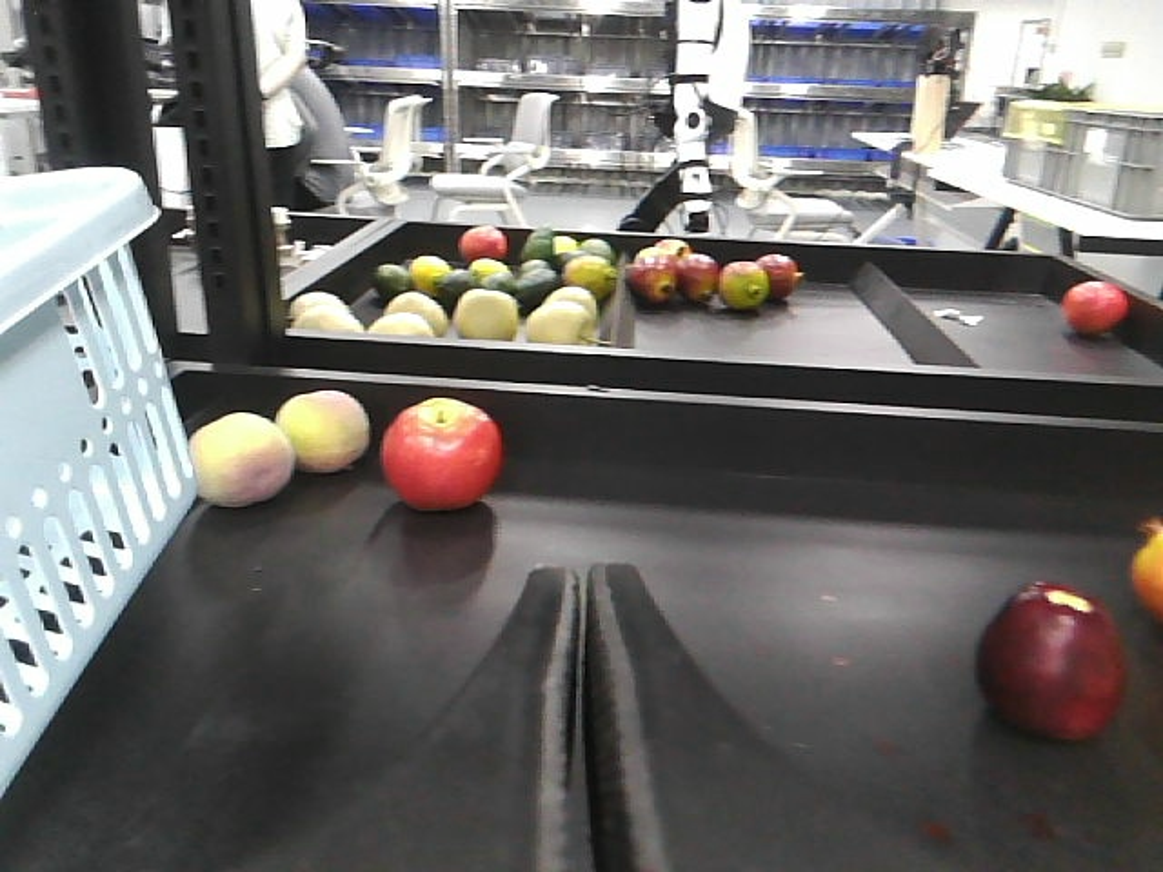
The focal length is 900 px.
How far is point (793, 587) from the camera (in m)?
0.667
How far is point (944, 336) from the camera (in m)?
1.129
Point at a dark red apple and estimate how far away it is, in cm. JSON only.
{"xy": [782, 271], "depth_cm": 142.7}
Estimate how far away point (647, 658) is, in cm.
9.1
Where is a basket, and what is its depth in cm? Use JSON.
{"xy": [99, 489], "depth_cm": 35.9}
